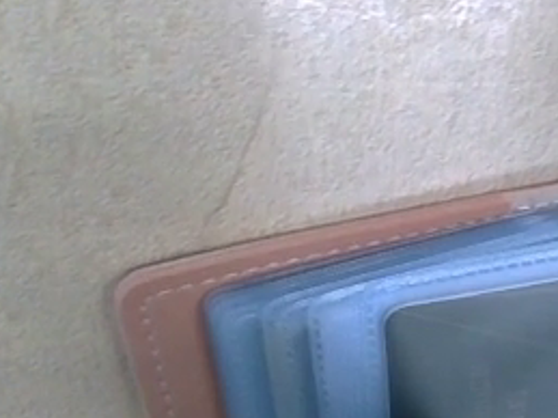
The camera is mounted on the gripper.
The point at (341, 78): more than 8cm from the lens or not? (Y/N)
Y
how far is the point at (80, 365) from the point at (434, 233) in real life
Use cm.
5.4
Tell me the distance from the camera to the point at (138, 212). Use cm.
12.8
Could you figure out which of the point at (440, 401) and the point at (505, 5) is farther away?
point at (440, 401)
